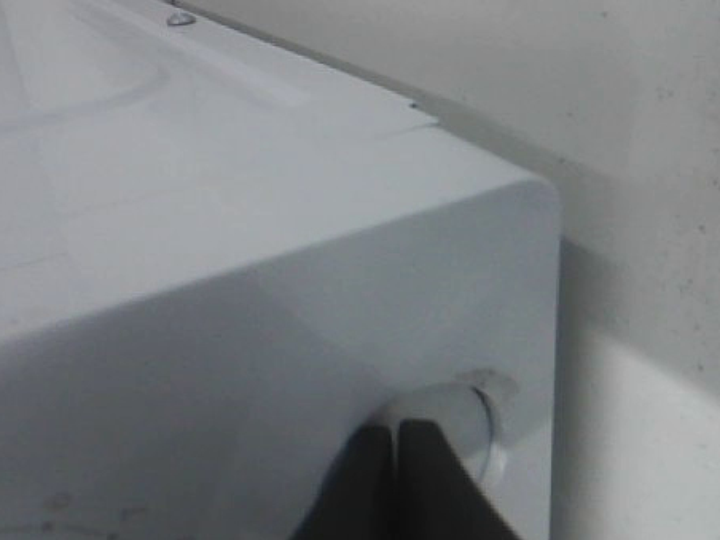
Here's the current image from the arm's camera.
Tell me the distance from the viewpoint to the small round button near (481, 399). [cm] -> approximately 12.8 cm
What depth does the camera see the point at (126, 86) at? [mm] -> approximately 172 mm
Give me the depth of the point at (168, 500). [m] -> approximately 0.100 m
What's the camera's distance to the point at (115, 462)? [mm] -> approximately 95 mm
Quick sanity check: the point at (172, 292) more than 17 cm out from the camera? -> no
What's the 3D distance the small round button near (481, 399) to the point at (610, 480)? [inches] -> approximately 1.7 in
